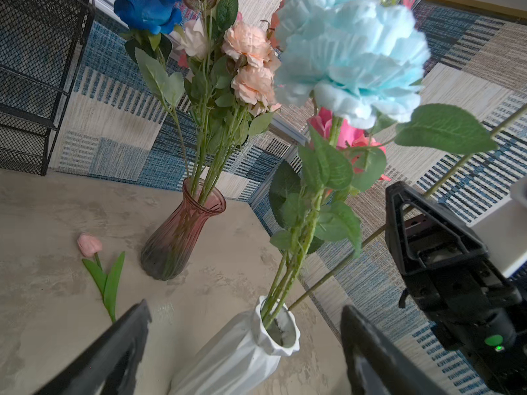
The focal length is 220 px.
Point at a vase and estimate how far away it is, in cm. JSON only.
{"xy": [166, 252], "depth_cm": 46.3}
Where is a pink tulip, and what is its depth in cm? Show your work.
Pixel: (89, 244)
Endpoints: (81, 233), (95, 253)
Span in the image = sqrt((95 - 81)^2 + (253 - 233)^2) = 24 px
True span ≈ 4.6 cm
Distance from the camera = focal length * true span / span in the image = 220 * 4.6 / 24 = 42.2 cm
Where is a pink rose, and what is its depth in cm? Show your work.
Pixel: (245, 37)
Endpoints: (224, 34), (269, 53)
Span in the image = sqrt((269 - 224)^2 + (53 - 34)^2) = 49 px
True span ≈ 6.7 cm
Distance from the camera = focal length * true span / span in the image = 220 * 6.7 / 49 = 30.1 cm
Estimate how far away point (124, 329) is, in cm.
7.9
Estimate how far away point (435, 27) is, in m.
0.67
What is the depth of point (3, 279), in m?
0.34
